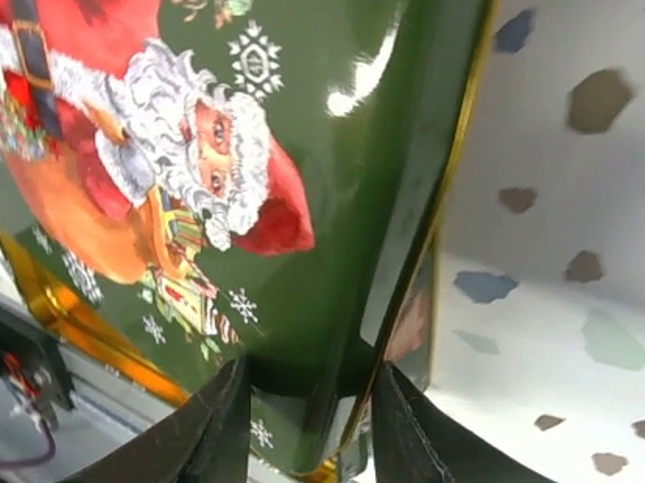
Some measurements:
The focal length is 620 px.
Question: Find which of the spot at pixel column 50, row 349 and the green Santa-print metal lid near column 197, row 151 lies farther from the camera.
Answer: The spot at pixel column 50, row 349 is farther.

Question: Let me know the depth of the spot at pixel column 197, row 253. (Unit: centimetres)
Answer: Maybe 13.2cm.

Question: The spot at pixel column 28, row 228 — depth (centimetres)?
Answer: Roughly 18.5cm.

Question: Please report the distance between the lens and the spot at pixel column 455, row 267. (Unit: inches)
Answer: It's 7.1in away.

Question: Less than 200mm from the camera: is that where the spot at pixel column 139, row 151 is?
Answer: yes

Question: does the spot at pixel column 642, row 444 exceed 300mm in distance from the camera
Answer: no

